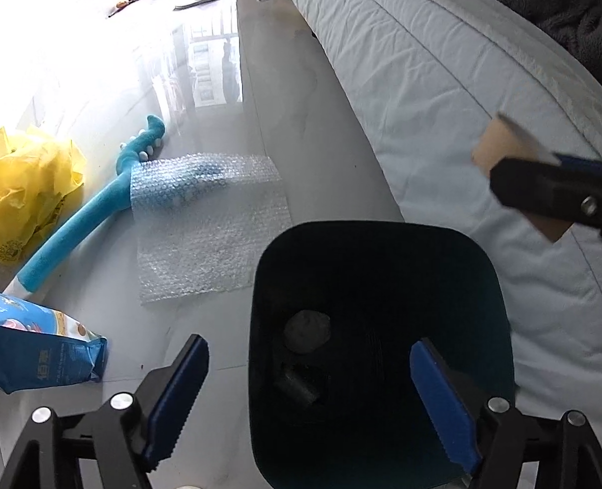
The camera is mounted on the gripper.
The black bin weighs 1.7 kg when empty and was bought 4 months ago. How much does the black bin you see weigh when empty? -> 1.7 kg
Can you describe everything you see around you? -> A black bin with a couple of small items inside stands on a shiny pale floor, next to white quilted bedding with something dark and fuzzy at the top right. To the left are a blue tentacle-shaped object partly covered by bubble wrap, a crumpled yellow bag and a blue package. Dark gripper parts show at the edges, with a blurry brown object by the one on the right.
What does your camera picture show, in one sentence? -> It shows a black bin on a glossy floor beside white quilted bedding, with a yellow bag, a blue package, bubble wrap and a blue tentacle-shaped object nearby.
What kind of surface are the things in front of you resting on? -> A shiny, pale grey floor
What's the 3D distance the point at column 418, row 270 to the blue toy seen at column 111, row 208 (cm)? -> 53.6
